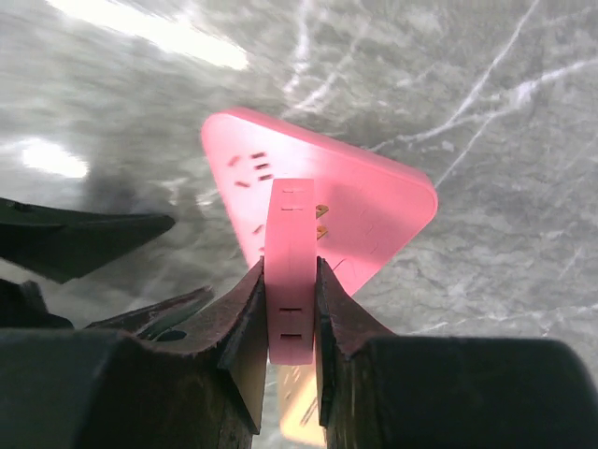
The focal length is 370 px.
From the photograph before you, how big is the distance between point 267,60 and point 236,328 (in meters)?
0.181

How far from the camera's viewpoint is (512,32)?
0.218 m

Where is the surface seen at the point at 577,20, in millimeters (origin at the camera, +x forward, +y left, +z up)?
(218, -163, 121)

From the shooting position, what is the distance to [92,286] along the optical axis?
10.17 inches

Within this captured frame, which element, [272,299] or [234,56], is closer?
[272,299]

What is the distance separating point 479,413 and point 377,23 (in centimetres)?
22.8

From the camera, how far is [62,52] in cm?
21.1

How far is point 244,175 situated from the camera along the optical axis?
206mm

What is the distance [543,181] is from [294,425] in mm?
278

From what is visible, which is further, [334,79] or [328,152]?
[334,79]

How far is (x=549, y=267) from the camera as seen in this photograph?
0.888 ft

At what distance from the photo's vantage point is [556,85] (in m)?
0.229

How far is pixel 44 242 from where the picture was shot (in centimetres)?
18.8

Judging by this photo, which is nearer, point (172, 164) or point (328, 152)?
point (328, 152)

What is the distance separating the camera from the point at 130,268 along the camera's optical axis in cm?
25.5

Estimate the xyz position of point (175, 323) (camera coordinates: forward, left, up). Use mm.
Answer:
(207, 74, -57)

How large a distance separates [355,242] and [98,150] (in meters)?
0.169

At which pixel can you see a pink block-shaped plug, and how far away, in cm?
[291,242], 11.5 cm
